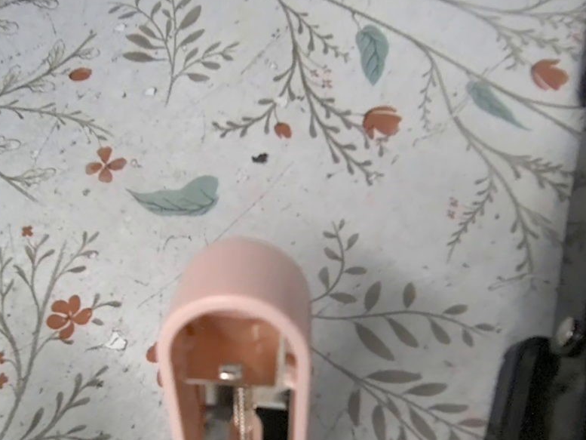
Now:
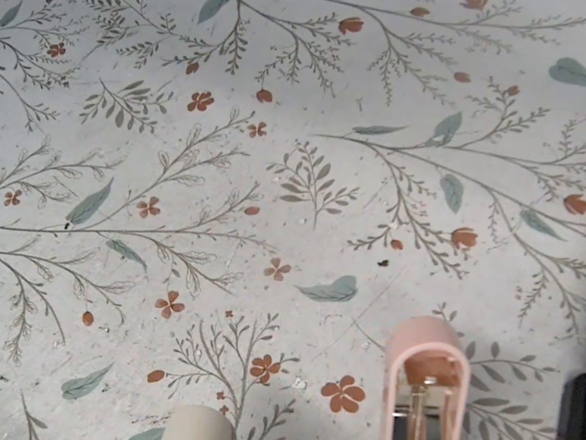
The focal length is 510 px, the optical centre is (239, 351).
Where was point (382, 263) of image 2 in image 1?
[259, 158]
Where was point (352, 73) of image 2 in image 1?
out of view
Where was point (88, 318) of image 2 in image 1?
out of view
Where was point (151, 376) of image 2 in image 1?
out of view
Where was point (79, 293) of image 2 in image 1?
out of view
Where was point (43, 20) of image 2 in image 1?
out of view
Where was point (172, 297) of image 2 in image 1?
out of view
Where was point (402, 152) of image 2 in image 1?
out of view
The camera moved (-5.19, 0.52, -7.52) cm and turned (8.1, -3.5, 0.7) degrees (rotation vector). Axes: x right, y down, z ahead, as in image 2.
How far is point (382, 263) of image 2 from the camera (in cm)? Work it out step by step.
In image 1: (259, 158)
Lens distortion: small, but non-square pixels can throw off triangulation
Depth by eye ≈ 24.0 cm
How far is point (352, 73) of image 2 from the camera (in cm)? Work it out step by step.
In image 1: out of view, so can't triangulate
Depth by eye ≈ 30.0 cm
